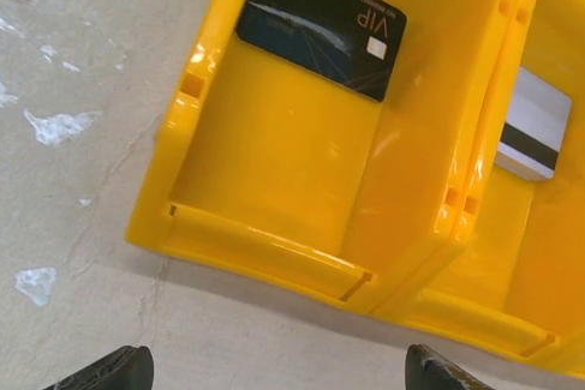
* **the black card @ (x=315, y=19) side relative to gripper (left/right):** right
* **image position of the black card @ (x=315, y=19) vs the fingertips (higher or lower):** higher
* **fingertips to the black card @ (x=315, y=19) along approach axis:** 19.2 cm
